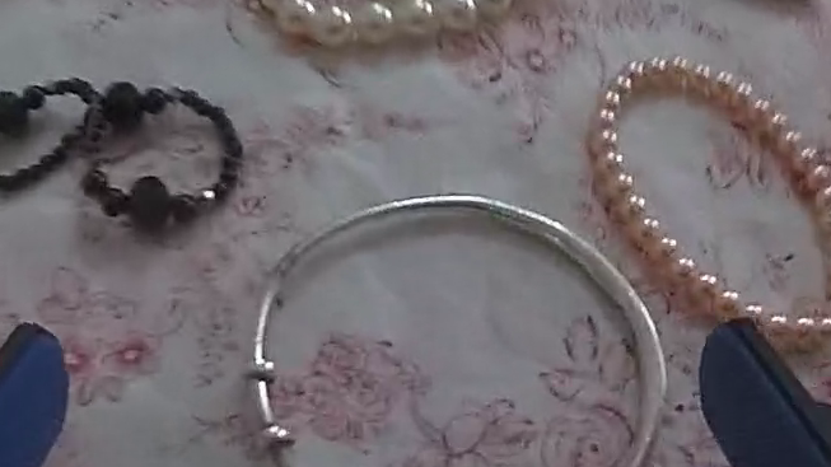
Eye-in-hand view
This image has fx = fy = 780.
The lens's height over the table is 12.9 cm.
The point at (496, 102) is 0.0 cm above the table.
